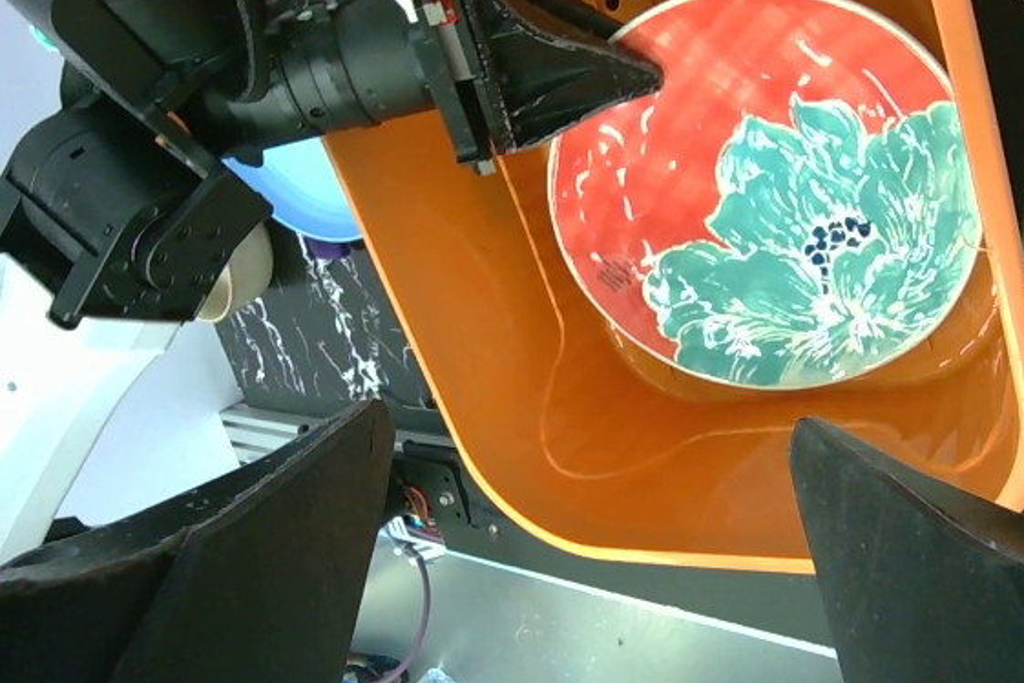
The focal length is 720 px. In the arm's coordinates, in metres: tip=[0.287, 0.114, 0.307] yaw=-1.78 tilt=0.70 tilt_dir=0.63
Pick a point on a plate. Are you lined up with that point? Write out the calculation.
Plate: at (767, 214)
Going straight down, the gripper lands at: (864, 187)
Gap right in the picture ≈ -0.048 m
Gap up in the picture ≈ -0.021 m
Picture right, in the arm's axes = (cos(yaw), sin(yaw)) = (cos(-1.78), sin(-1.78)) = (-0.208, -0.978)
Picture up, in the arm's axes = (-sin(yaw), cos(yaw)) = (0.978, -0.208)
Move = gap right × picture right + gap up × picture up = -0.048 × (-0.208, -0.978) + (-0.021) × (0.978, -0.208) = (-0.011, 0.051) m
New position = tip + move = (0.287, 0.114) + (-0.011, 0.051) = (0.276, 0.165) m
Length of the move = √((-0.011)² + 0.051²) = 0.052 m
Lined up (within 0.02 m)? 0.052 ≥ 0.02, so no
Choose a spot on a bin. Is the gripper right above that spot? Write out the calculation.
Bin: at (546, 435)
Going straight down, the gripper lands at: (864, 187)
Gap right in the picture ≈ -0.145 m
Gap up in the picture ≈ -0.150 m
Picture right, in the arm's axes = (cos(yaw), sin(yaw)) = (cos(-1.78), sin(-1.78)) = (-0.208, -0.978)
Picture up, in the arm's axes = (-sin(yaw), cos(yaw)) = (0.978, -0.208)
Move = gap right × picture right + gap up × picture up = -0.145 × (-0.208, -0.978) + (-0.150) × (0.978, -0.208) = (-0.117, 0.173) m
New position = tip + move = (0.287, 0.114) + (-0.117, 0.173) = (0.170, 0.287) m
Length of the move = √((-0.117)² + 0.173²) = 0.209 m
Lined up (within 0.02 m)? 0.209 ≥ 0.02, so no
